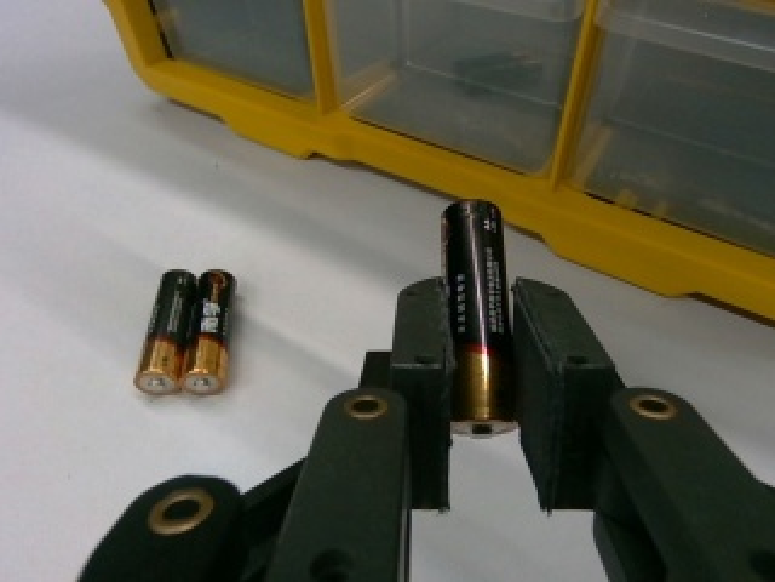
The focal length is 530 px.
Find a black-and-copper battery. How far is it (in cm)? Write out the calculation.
Location: (158, 372)
Edge pixels: (148, 326), (185, 336)
Apparent size = √((185 - 148)² + (336 - 326)²) = 38 px
Actual size ≈ 1.3 cm
Distance = focal length · actual size / apparent size = 530 · 1.3 / 38 = 18.1 cm
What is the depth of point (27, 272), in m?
0.22
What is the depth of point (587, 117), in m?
0.20
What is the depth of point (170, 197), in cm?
25.2
